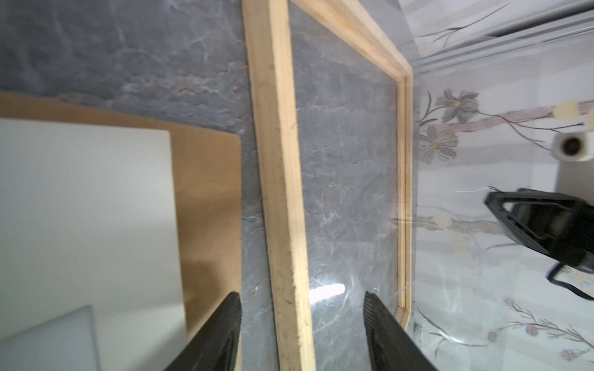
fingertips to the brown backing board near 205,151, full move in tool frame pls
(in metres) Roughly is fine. left by 0.04m; up by 0.06m; forward by 0.03m
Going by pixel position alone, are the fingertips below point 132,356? no
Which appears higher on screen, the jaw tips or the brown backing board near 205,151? the brown backing board near 205,151
